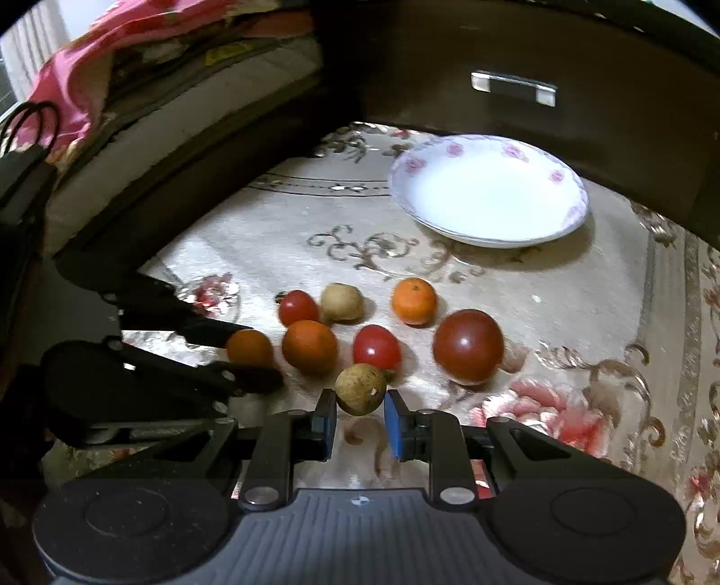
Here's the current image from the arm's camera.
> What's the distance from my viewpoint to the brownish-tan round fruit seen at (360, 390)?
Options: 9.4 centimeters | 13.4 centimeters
13.4 centimeters
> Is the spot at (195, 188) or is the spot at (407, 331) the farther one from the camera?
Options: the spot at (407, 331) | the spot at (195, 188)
the spot at (195, 188)
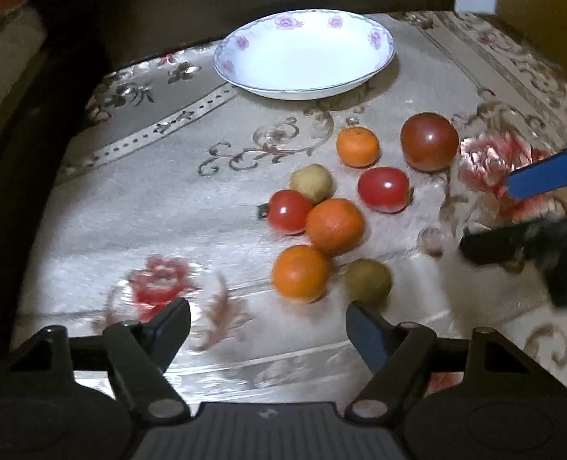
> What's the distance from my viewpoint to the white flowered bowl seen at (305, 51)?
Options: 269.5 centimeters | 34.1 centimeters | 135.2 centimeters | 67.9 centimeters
34.1 centimeters
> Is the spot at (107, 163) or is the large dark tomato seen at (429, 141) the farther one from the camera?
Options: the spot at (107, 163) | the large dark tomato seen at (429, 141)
the spot at (107, 163)
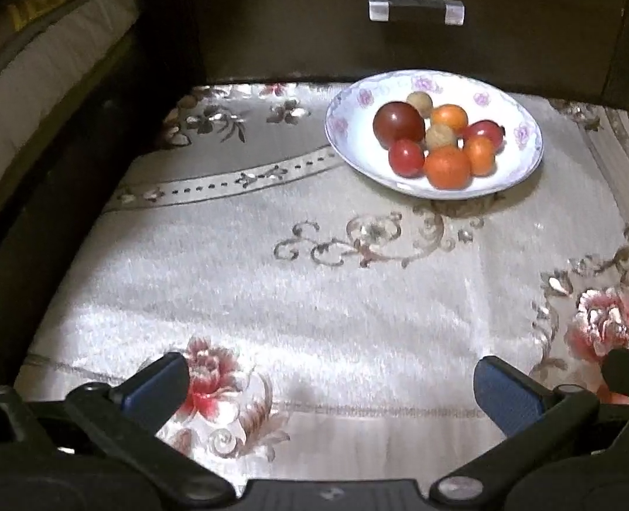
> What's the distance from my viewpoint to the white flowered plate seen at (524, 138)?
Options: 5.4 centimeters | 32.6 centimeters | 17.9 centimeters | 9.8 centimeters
32.6 centimeters
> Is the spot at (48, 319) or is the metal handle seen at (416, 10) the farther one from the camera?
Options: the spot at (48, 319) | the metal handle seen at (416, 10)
the metal handle seen at (416, 10)
